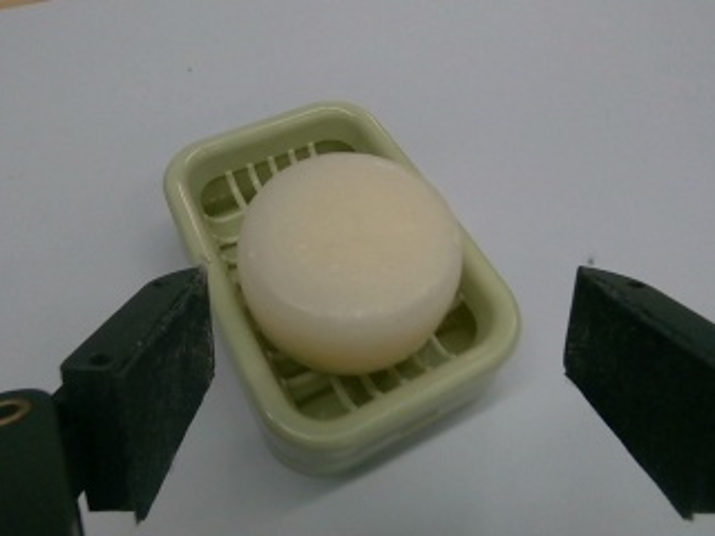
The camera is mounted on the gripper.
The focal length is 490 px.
How much farther into the scene does point x=103, y=275 lie than point x=414, y=240? Report lengths in cm. Roughly is fine. Reply in plain English. -> About 4 cm further away.
Camera distance of point x=660, y=59? Report lengths in cm. Roughly is fine. Reply in plain English. -> 27 cm from the camera.
What distance separates point x=443, y=164 from the camera? Report lengths in cm. Roughly is fine. Reply in plain English. -> 22 cm from the camera.
I want to know how far point x=573, y=356 is from the camera. Report lengths in cm. Roughly is fine. Reply in plain English. -> The camera is 10 cm from point x=573, y=356.
What depth would a depth sensor at the camera report for point x=88, y=161? Report lengths in cm. Roughly is fine. Reply in plain English. -> It's about 21 cm away.
Please report the distance between the lens and point x=582, y=128. Report lengths in cm. Roughly is fine. Reply in plain English. -> It's about 24 cm away.
